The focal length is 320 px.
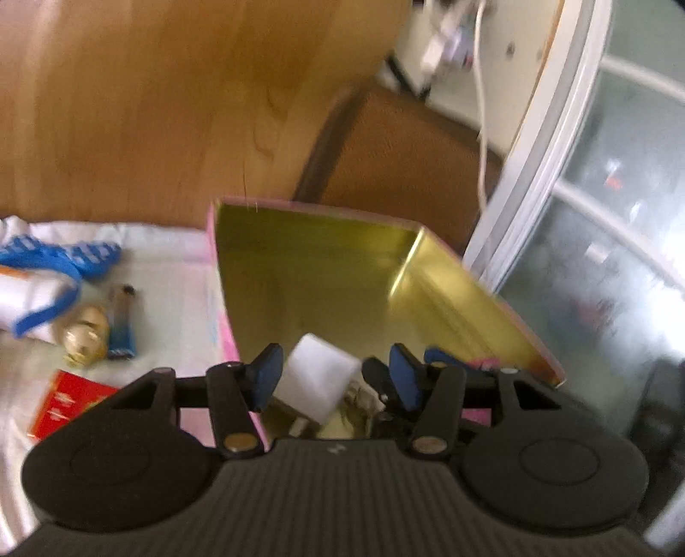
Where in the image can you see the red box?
[69, 399]

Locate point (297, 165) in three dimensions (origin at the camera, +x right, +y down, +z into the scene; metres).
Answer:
(-0.048, -0.144, 0.394)

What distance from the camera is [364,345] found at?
315mm

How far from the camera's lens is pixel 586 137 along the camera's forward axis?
0.390 m

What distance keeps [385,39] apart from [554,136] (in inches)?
13.98

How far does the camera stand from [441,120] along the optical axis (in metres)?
0.413

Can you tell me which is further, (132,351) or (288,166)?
(288,166)

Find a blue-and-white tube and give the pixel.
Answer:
(39, 291)

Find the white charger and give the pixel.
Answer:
[317,377]

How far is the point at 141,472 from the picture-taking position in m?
0.046

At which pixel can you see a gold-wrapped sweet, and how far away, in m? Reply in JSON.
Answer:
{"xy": [86, 339], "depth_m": 0.171}

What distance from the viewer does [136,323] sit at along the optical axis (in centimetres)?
22.7

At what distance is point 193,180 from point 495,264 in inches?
20.94

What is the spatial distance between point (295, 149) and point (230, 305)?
0.699ft

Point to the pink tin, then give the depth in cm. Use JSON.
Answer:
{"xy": [223, 300], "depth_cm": 19.2}

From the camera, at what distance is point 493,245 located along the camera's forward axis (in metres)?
0.564

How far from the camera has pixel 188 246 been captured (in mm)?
343

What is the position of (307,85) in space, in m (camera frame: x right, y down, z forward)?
(-0.033, -0.226, 0.328)

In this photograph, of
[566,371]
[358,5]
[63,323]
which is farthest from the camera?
[566,371]

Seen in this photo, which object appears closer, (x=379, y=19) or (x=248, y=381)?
(x=248, y=381)

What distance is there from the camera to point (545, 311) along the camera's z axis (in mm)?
477

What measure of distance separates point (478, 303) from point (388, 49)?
0.343 m
